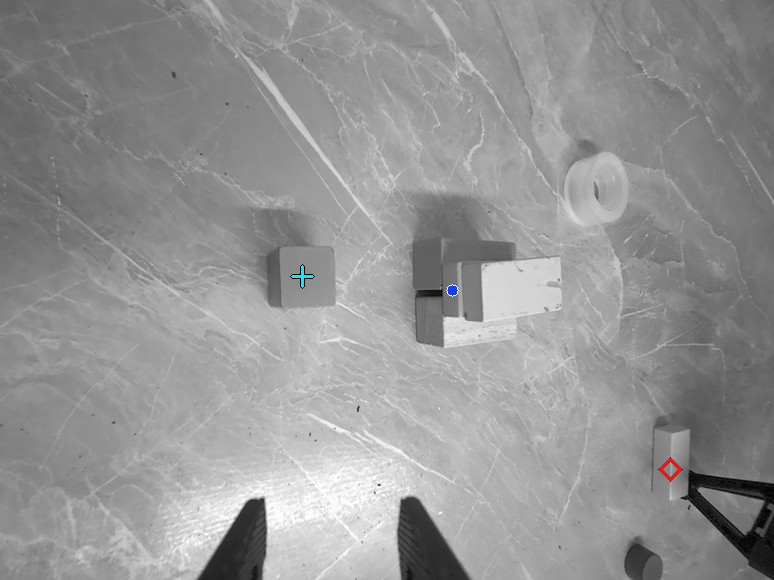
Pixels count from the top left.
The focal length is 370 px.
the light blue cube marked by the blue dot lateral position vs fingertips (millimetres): right by 71
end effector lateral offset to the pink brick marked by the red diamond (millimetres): right by 318
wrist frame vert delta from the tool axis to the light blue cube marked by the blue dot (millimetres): up by 3
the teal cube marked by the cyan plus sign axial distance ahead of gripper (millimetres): 114
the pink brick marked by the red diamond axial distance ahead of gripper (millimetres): 178
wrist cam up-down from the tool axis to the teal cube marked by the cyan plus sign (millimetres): up by 18
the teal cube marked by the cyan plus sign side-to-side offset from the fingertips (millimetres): left by 14
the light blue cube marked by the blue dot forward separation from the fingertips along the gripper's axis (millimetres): 131
